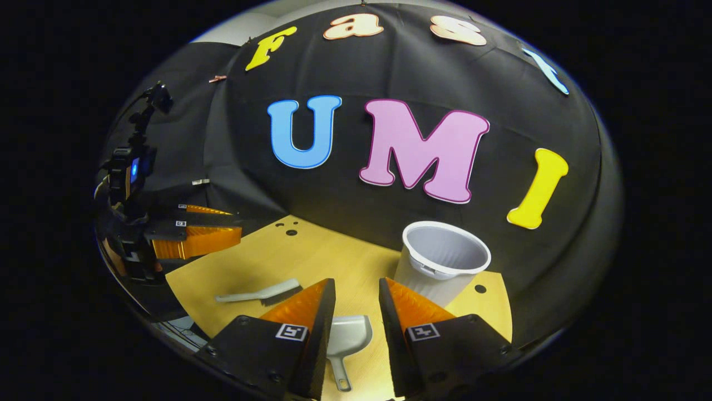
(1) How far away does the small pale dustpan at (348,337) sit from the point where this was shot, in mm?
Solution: Looks like 312 mm.
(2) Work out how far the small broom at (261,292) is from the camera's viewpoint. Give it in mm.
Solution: About 357 mm from the camera.
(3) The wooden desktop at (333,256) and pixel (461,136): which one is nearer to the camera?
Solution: Pixel (461,136) is nearer.
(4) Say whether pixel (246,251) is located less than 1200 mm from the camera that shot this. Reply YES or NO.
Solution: YES
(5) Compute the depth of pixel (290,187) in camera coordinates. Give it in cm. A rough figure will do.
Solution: Pixel (290,187) sits about 76 cm away.
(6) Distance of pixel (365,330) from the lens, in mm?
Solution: The depth is 334 mm.
